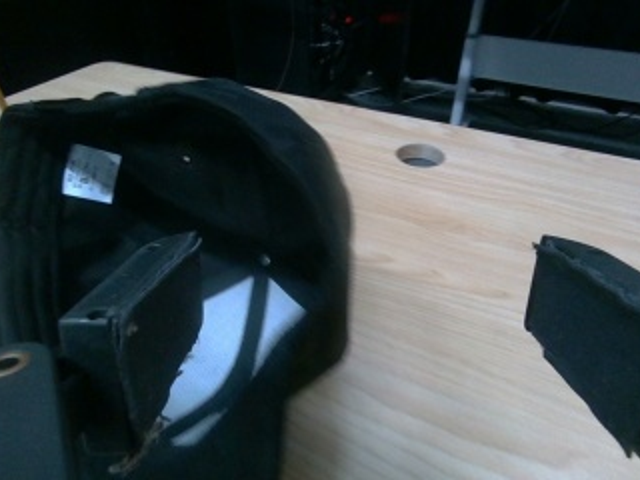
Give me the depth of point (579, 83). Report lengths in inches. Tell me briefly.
I'd estimate 58 inches.
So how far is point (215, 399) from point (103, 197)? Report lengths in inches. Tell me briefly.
Just about 5 inches.
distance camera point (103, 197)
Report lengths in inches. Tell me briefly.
That's 10 inches.
